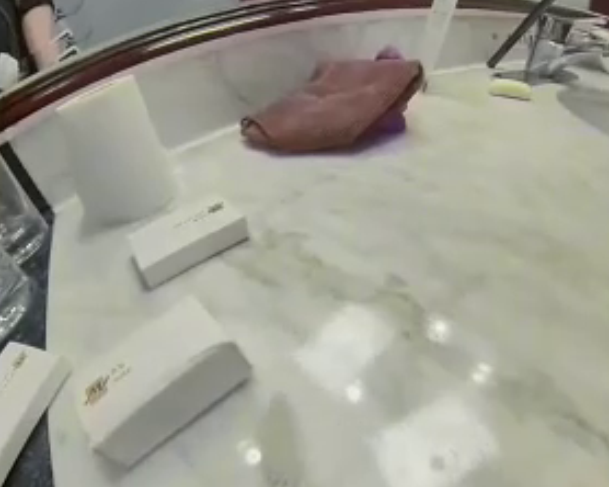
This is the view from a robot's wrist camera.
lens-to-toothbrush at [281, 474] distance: 0.098 m
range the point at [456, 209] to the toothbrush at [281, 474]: 0.191 m
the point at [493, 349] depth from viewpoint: 0.129 m
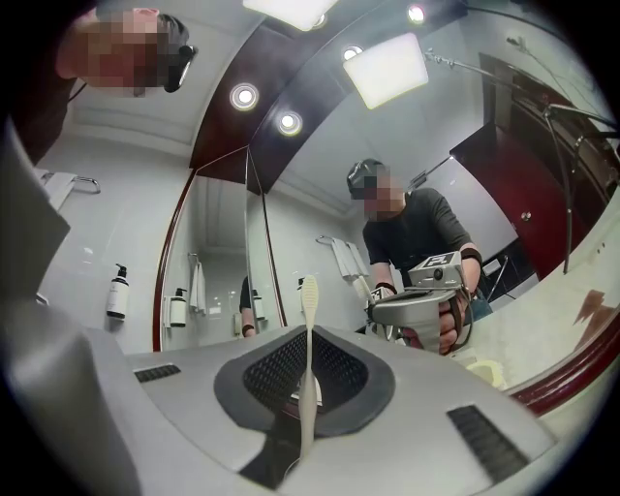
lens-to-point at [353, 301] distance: 1.077 m
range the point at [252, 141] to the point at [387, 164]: 1.309 m
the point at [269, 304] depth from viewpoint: 0.671 m
